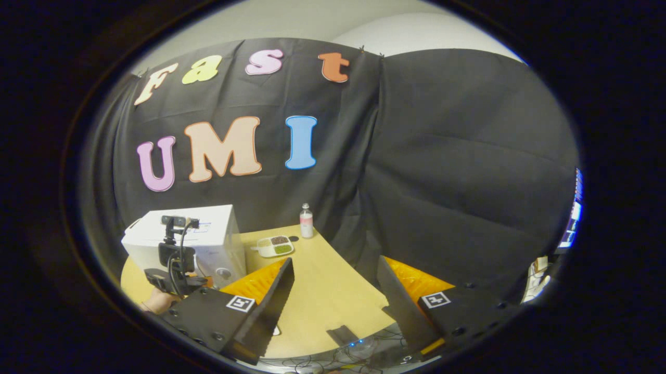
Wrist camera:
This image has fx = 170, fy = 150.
| distance to the small bottle at (306, 221) minus distance to the wooden counter at (317, 291) | 28.5 cm |
| distance to the surface at (369, 186) minus distance to the surface at (293, 160) | 13.5 cm |
| distance to the surface at (358, 260) minus distance to the surface at (207, 215) | 60.2 cm |
| distance to the surface at (306, 127) minus distance to the surface at (449, 178) | 22.4 cm |
| point-to-point distance the small bottle at (306, 221)–the wooden counter at (317, 291) | 35.7 cm |
| range to the surface at (434, 98) | 55.1 cm |
